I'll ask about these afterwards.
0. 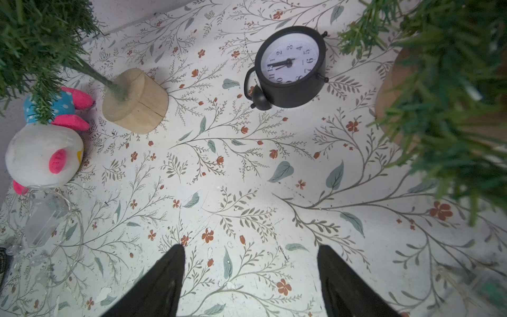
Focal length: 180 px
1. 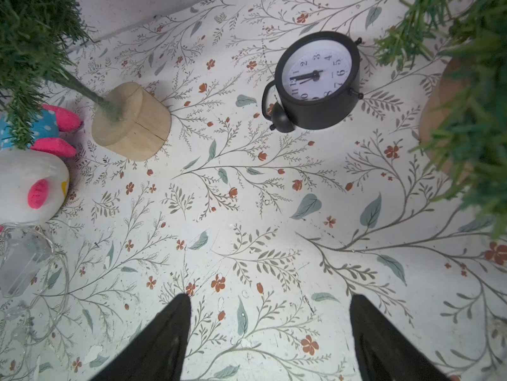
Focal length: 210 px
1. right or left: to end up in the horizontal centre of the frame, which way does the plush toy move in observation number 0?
right
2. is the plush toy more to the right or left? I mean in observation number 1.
left
